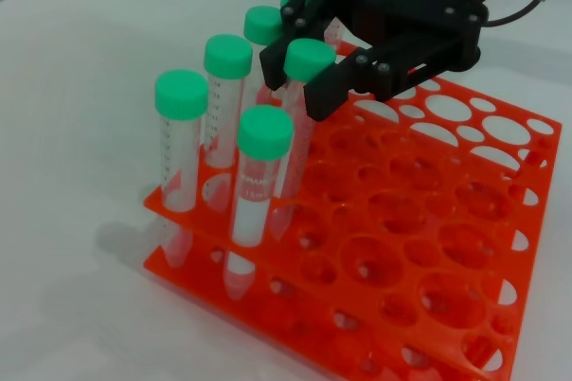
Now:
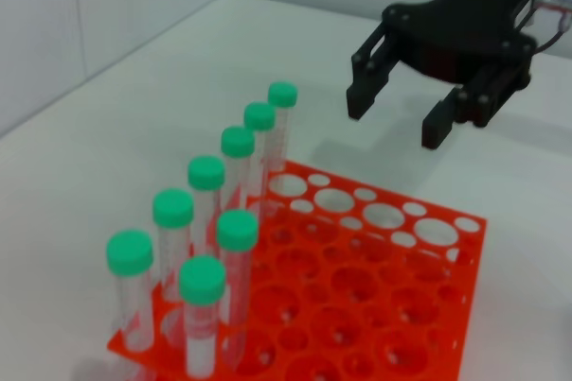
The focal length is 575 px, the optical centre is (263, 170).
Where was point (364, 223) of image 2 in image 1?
[426, 113]
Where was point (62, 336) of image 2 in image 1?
[87, 198]
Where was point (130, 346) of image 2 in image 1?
[169, 206]
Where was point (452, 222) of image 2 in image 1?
[523, 122]
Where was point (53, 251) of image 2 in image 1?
[78, 112]
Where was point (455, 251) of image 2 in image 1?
[526, 151]
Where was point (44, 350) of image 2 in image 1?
[68, 210]
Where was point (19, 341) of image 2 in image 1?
[40, 198]
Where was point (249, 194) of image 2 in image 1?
hidden
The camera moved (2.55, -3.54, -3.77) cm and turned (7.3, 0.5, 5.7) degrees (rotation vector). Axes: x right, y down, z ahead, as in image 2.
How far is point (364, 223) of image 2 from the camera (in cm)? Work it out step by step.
Same point in image 1: (426, 113)
Lens distortion: small
Corrected for the turn = (426, 113) rotated by (-7.3, -0.5, -5.7) degrees = (417, 171)
Shift in x = 417 − 364 = 53 px
Pixels from centre = 417 − 263 = 154 px
Depth = (focal length × move right − pixels from centre × move ahead) ÷ shift = (575 × 2.55 − 154 × (-3.77)) ÷ 53 = (1466.25 − (-580.58)) ÷ 53 = 2046.83 ÷ 53 = 38.6 cm
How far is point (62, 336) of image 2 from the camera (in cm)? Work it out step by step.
Same point in image 1: (87, 198)
Lens distortion: small
Corrected for the turn = (87, 198) rotated by (-7.3, -0.5, -5.7) degrees = (86, 290)
Shift in y = 290 − 336 = -46 px
Pixels from centre = 290 − 170 = 120 px
Depth = (focal length × move down − pixels from centre × move ahead) ÷ shift = (575 × (-3.54) − 120 × (-3.77)) ÷ (-46) = (-2035.5 − (-452.4)) ÷ (-46) = -1583.1 ÷ (-46) = 34.4 cm
